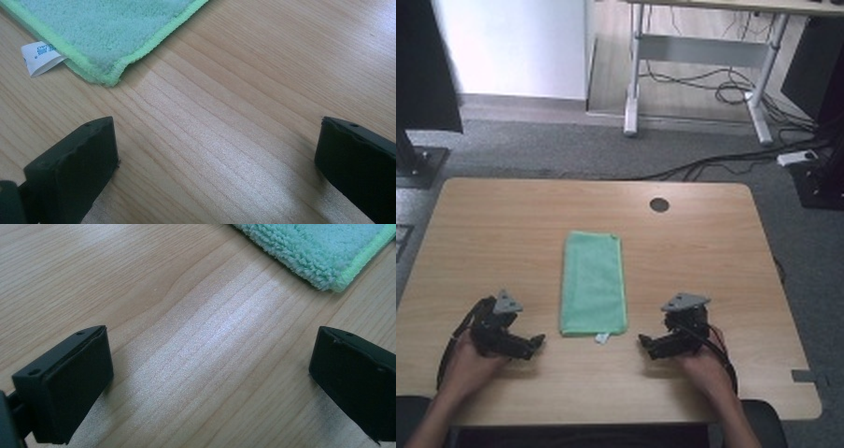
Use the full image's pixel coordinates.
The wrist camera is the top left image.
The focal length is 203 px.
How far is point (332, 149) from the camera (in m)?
0.076
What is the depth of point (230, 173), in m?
0.093
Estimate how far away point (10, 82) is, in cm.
11.5
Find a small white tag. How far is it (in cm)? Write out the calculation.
Pixel: (41, 56)
Edge pixels: (26, 62), (56, 51)
Size in pixels = sqrt((56 - 26)^2 + (62 - 51)^2) = 32 px
True size: about 1.9 cm
Depth = focal length * true size / size in pixels = 203 * 1.9 / 32 = 12.1 cm
